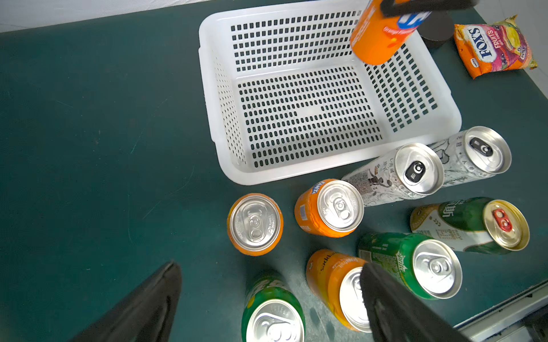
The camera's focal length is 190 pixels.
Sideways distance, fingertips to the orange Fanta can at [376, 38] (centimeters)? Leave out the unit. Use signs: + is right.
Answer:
+12.8
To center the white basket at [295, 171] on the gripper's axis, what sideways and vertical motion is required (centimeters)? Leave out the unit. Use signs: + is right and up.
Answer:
+2.9, -2.2
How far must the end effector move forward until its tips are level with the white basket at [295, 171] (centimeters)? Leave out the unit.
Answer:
14.2
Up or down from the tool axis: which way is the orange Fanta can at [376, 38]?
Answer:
up
